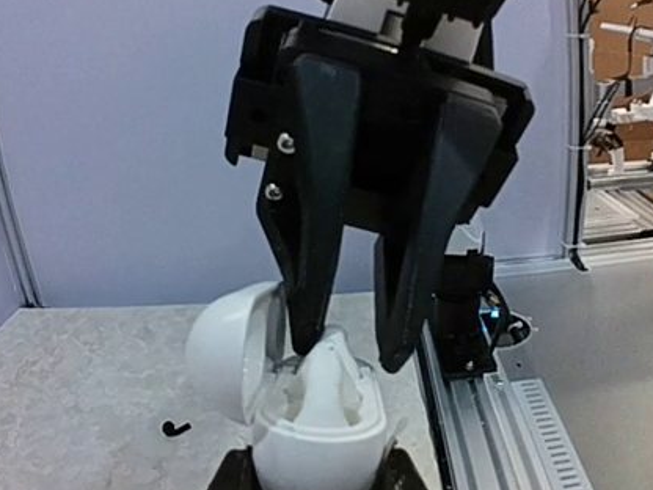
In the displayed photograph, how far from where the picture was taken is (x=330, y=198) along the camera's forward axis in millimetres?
136

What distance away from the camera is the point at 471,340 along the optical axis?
663 mm

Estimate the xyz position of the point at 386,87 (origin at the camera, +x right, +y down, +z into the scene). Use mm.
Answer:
(18, -47, 155)

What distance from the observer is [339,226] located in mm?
135

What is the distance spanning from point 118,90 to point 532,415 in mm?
768

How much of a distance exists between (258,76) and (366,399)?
119 mm

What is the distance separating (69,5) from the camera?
75.7 centimetres

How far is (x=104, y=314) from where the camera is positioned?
86.1 cm

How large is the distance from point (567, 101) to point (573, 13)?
143 mm

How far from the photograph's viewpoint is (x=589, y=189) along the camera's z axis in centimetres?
117.7

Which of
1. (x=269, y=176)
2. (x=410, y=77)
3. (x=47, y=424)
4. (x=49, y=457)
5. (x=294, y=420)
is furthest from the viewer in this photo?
(x=47, y=424)

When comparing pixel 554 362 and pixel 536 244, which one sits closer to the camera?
pixel 554 362

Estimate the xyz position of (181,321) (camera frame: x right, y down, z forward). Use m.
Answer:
(-0.230, 0.123, 0.829)

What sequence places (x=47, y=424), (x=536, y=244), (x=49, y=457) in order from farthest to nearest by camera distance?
(x=536, y=244) > (x=47, y=424) > (x=49, y=457)

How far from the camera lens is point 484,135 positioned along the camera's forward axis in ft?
0.50

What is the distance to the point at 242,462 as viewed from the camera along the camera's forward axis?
0.291ft

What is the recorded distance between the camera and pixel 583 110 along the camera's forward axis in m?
0.78

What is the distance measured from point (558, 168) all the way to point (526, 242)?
14.0 cm

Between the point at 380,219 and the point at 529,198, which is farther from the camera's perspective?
the point at 529,198

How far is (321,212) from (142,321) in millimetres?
773

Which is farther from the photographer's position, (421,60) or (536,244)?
(536,244)

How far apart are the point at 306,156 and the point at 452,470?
45.5cm

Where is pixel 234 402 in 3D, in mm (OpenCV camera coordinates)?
(-16, 28, 90)
